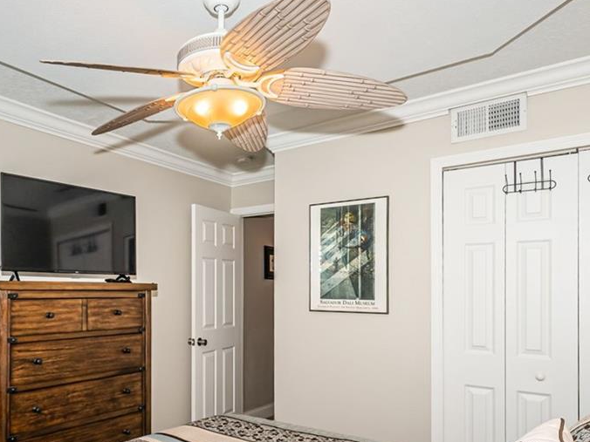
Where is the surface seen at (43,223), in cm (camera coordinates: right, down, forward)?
(-165, 2, 313)

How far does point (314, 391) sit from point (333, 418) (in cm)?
23

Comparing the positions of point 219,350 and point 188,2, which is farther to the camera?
point 219,350

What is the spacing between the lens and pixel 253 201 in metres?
5.21

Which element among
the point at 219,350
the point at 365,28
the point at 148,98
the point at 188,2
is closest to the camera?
the point at 188,2

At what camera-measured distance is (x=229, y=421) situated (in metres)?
2.44

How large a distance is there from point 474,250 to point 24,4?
2820 millimetres

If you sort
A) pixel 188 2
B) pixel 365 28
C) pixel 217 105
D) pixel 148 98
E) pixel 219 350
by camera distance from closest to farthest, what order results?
pixel 217 105 < pixel 188 2 < pixel 365 28 < pixel 148 98 < pixel 219 350

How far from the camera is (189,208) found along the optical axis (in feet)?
15.0

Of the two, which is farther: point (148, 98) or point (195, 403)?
point (195, 403)

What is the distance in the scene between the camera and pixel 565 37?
301 centimetres

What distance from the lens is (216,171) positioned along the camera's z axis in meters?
4.95

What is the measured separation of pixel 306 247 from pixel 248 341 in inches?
85.7

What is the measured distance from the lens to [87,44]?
252 cm

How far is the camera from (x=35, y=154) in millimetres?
3321

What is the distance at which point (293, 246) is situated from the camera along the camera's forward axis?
162 inches

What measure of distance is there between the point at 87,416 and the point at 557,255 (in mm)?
2925

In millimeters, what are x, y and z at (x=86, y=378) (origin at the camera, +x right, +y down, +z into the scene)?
(-1327, 1004, 2974)

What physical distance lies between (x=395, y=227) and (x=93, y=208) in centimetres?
209

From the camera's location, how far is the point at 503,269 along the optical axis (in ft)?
11.2

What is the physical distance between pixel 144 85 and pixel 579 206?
99.5 inches

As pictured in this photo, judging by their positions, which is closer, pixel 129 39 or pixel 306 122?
pixel 129 39

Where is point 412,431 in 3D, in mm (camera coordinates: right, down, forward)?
(731, 1412, 3462)
